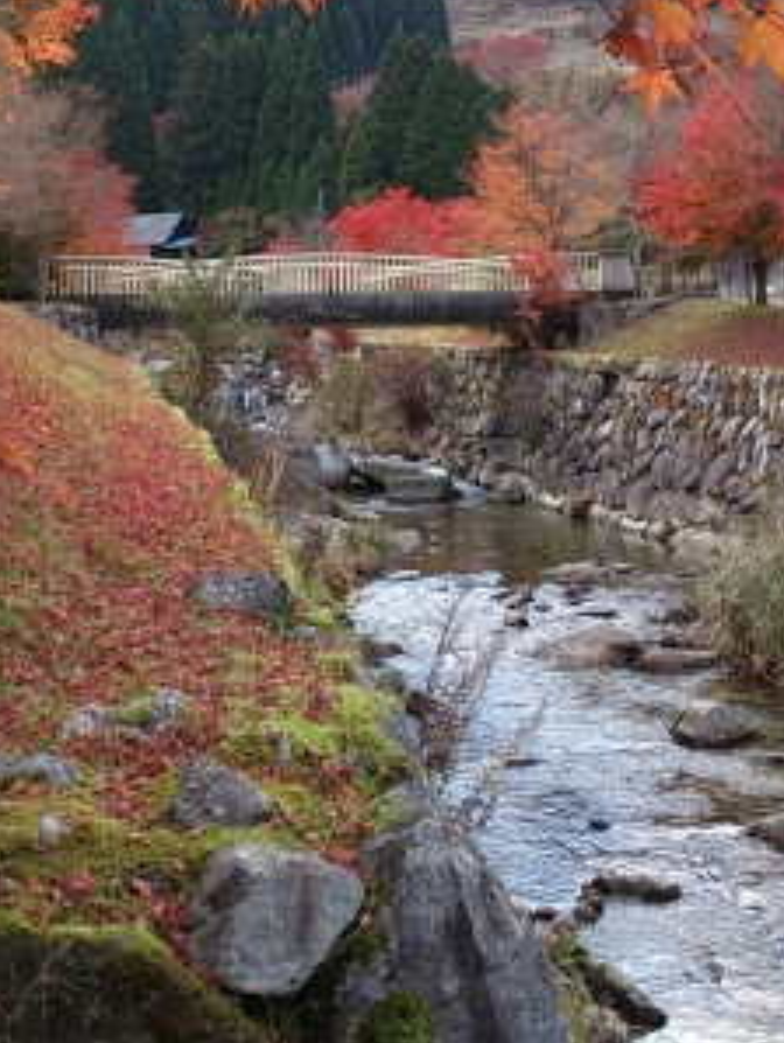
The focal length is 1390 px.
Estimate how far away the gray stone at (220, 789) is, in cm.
379.5
